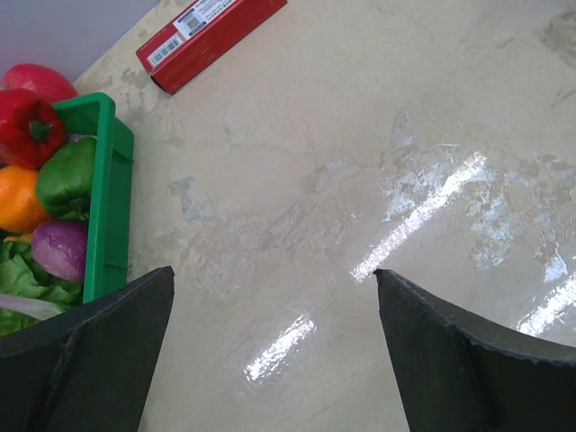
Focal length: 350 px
Considering only the image's vertical axis, the way the orange at (22, 213) lies from the red pepper is down.
To avoid the red pepper, the gripper should sidestep right.
the way the orange at (22, 213) has to move sideways to be horizontally centred in the shot: right.
